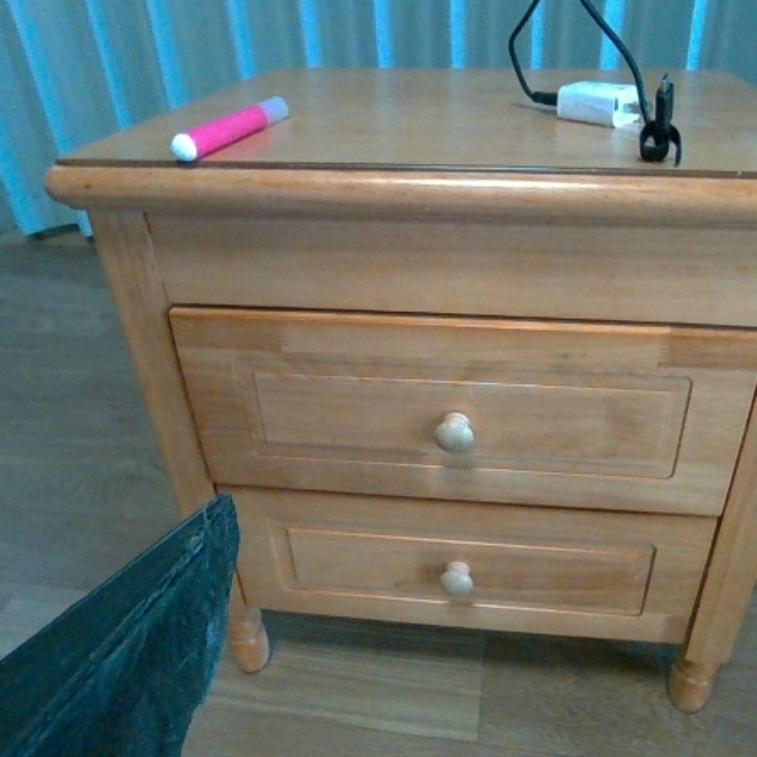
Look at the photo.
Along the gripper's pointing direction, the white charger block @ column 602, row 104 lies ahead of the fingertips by 399 millimeters.
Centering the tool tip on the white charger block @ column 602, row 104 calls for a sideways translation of 93 millimeters right.
